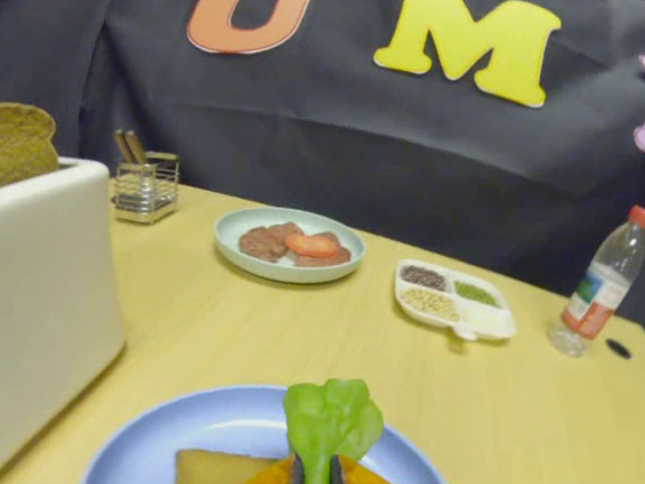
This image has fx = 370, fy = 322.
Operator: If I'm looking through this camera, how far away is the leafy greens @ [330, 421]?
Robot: 0.138 metres.
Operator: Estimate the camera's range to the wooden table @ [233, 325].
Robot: 0.329 metres.
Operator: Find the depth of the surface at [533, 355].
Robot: 0.357 metres.
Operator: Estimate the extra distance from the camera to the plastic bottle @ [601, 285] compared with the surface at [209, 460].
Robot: 0.200 metres.
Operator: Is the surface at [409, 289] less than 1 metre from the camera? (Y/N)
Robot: Y.
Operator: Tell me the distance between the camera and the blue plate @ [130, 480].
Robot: 0.136 metres.
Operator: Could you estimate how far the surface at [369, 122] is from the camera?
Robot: 0.715 metres.
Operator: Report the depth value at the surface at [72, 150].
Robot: 0.773 metres.
